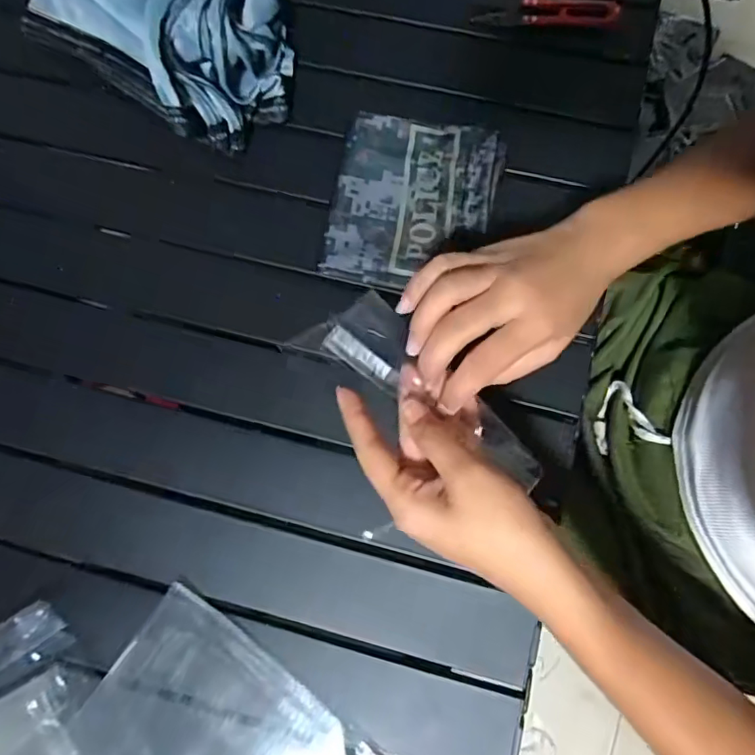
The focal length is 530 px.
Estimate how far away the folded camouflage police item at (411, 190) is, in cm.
39.0
